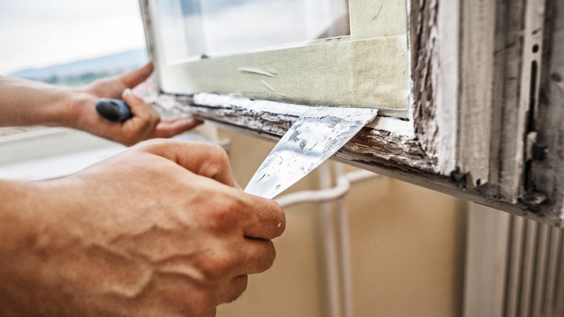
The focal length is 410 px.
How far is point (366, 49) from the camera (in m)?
0.262
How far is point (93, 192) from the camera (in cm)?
26.2
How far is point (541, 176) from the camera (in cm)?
21.8
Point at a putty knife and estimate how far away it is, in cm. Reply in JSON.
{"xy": [307, 146], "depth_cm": 27.9}
